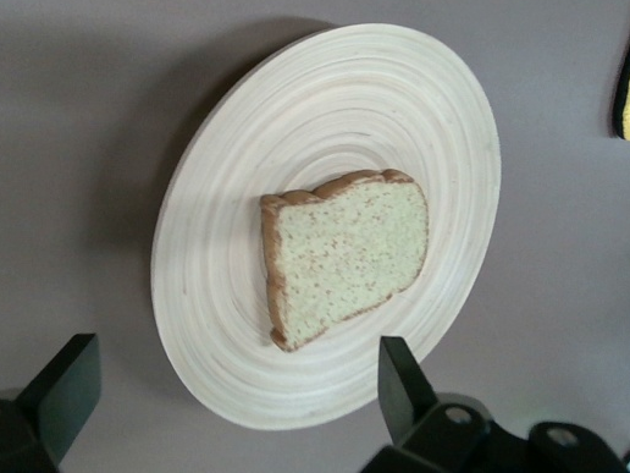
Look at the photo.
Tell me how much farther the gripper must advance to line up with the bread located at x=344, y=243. 192 millimetres
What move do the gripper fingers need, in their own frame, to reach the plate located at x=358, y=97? right 73 millimetres; up 108 millimetres; forward 177 millimetres
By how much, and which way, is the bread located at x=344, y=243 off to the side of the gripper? right 67 millimetres
